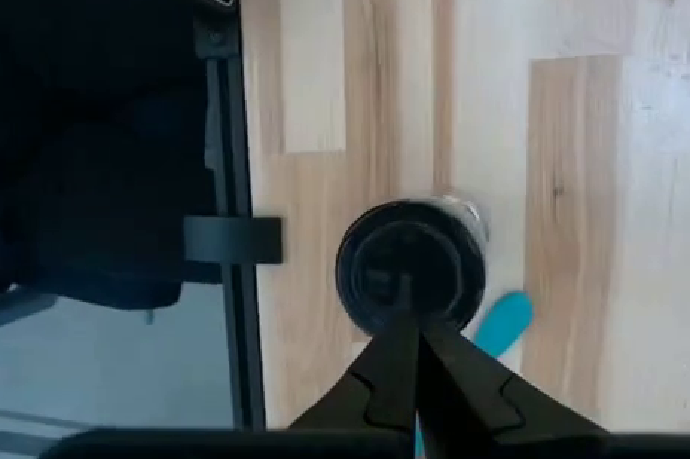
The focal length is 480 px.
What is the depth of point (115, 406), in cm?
129.3
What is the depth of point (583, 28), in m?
0.209
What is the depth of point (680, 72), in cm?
20.3
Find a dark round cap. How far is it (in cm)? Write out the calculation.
Location: (409, 262)
Edge pixels: (337, 271), (482, 261)
Span in the image = √((482 − 337)² + (271 − 261)²) = 145 px
True span ≈ 4.2 cm
Depth = focal length × true span ÷ span in the image = 480 × 4.2 ÷ 145 = 13.9 cm
